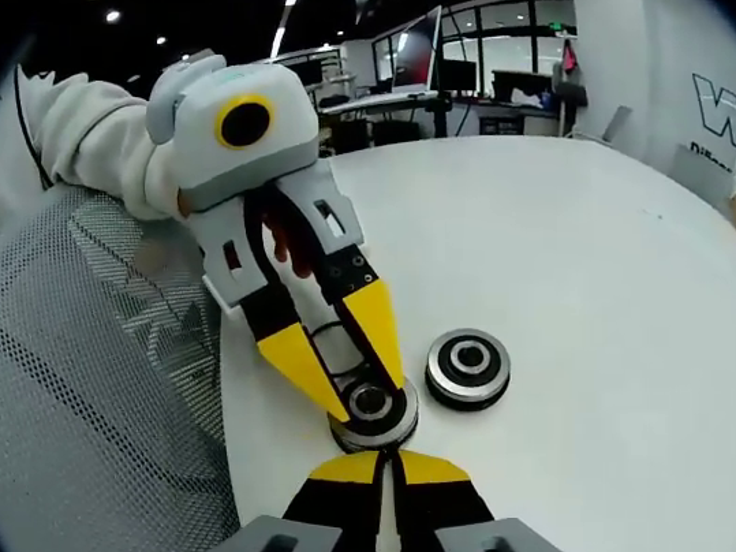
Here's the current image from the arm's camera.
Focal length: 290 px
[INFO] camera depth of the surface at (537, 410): 4.6 inches
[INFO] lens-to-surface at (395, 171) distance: 16.1 inches
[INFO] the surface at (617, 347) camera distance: 5.2 inches
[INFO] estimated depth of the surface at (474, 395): 4.5 inches
